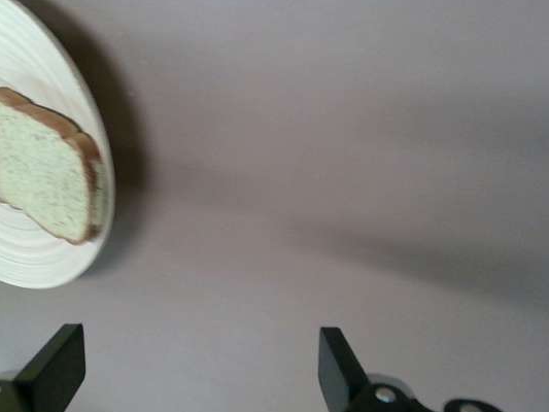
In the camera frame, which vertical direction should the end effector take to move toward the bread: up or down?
up
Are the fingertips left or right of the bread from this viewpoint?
right
